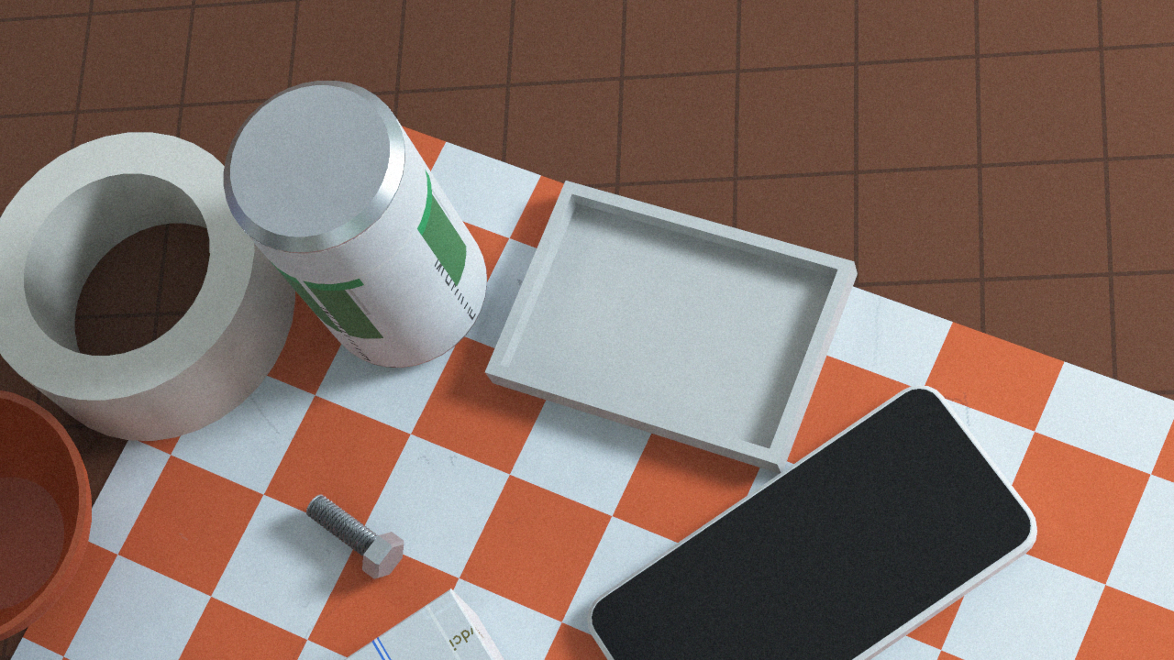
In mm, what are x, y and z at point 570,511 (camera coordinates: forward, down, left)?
(870, 68, 6)

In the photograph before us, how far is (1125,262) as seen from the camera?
86.0cm

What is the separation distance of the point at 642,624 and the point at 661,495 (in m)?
0.052

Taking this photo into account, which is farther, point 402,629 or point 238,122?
point 238,122

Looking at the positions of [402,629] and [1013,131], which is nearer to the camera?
[402,629]

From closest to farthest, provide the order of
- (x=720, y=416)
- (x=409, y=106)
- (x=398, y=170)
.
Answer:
(x=398, y=170) < (x=720, y=416) < (x=409, y=106)

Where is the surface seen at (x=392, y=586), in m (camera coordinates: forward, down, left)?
(0.874, 0.096, 0.073)

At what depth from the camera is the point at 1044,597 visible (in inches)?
32.31

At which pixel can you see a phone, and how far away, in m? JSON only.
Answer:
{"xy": [830, 549], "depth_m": 0.835}

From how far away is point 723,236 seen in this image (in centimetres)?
88.5

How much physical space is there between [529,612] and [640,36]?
0.788ft

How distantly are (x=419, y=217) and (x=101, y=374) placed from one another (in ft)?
0.480

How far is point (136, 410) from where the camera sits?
88.6cm

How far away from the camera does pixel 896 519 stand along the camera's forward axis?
0.834 metres

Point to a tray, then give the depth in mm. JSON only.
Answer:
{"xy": [673, 324], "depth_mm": 885}

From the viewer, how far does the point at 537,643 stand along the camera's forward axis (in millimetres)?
854

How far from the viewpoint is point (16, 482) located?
91.9cm

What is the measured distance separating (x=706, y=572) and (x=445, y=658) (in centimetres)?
9.9

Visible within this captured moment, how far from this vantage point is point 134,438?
3.009 ft
